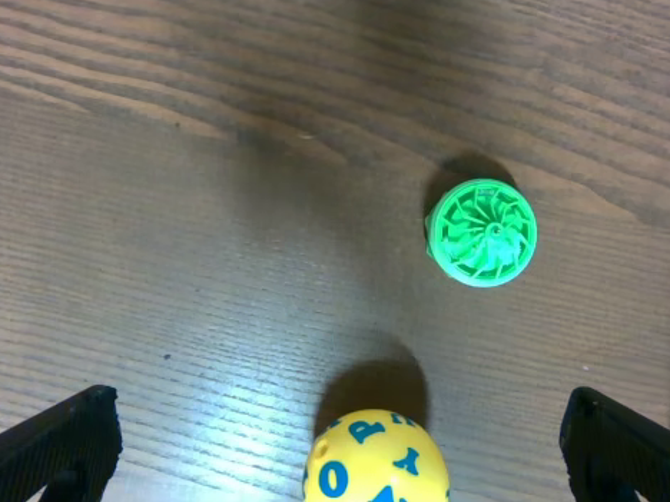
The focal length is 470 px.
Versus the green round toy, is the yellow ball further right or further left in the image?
left
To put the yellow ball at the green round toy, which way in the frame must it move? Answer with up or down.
up
